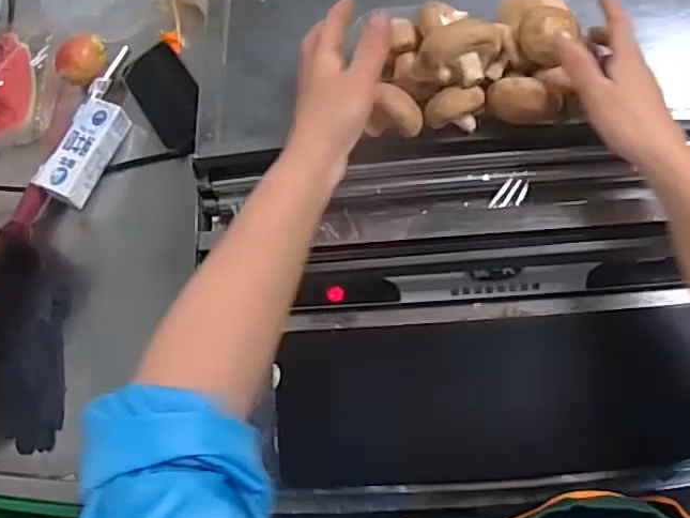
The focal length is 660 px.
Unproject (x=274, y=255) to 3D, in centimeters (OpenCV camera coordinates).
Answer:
(-4.2, -0.2, 39.0)

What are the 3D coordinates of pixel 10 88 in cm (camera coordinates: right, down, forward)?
(-42.1, -21.3, 73.0)

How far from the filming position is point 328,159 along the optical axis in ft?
1.34

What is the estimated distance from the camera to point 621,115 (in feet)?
1.23

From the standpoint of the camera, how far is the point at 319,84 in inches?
16.31

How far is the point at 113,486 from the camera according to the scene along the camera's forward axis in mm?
328

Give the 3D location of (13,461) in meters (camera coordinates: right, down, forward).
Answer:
(-0.391, 0.232, 0.674)

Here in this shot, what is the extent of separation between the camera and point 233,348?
0.37 metres

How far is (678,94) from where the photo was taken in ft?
1.46

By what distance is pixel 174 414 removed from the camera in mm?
342

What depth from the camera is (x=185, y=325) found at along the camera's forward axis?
14.51 inches

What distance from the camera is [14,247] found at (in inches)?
24.95
